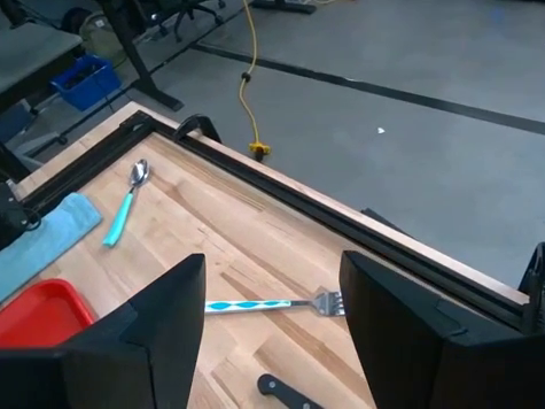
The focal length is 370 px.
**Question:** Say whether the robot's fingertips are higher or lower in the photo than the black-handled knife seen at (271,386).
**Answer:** higher

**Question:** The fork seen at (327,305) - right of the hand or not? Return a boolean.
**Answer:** true

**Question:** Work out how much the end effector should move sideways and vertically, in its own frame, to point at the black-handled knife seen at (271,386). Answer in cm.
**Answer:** 2.5 centimeters right; 25.7 centimeters down

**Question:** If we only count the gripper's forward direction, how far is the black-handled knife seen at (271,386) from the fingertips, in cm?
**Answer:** roughly 19.7 centimeters

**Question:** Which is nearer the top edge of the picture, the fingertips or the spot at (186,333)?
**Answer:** the fingertips

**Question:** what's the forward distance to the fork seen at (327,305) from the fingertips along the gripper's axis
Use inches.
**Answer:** roughly 10.2 inches

